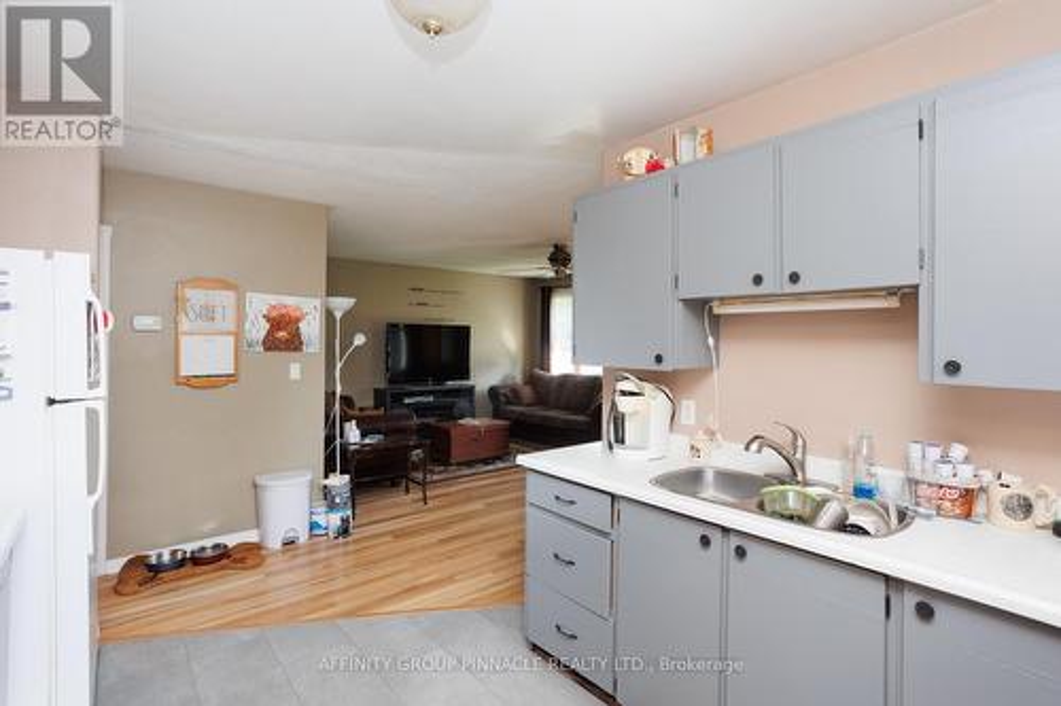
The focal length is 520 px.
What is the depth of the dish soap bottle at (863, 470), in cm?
182.6
